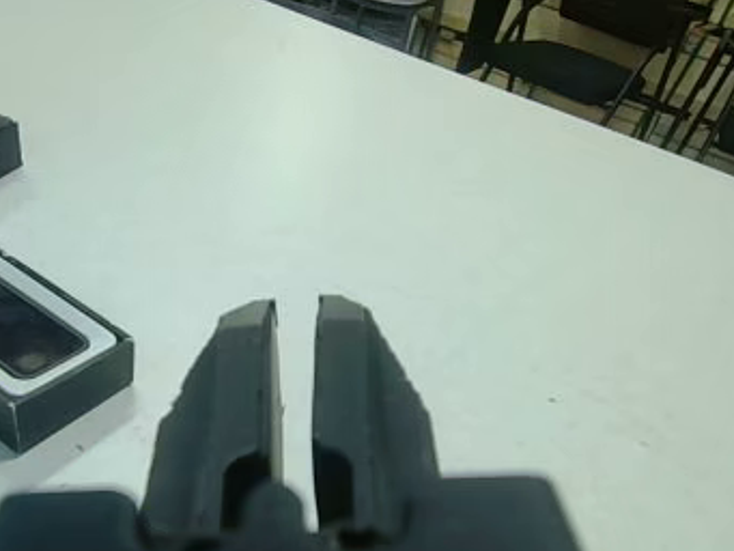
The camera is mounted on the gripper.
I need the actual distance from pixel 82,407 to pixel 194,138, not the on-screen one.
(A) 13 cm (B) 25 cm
(B) 25 cm
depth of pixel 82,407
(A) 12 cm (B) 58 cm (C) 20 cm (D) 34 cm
(C) 20 cm
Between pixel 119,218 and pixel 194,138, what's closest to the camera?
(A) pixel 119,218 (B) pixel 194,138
(A) pixel 119,218
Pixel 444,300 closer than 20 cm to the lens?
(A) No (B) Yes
(A) No
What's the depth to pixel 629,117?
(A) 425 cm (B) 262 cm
(B) 262 cm
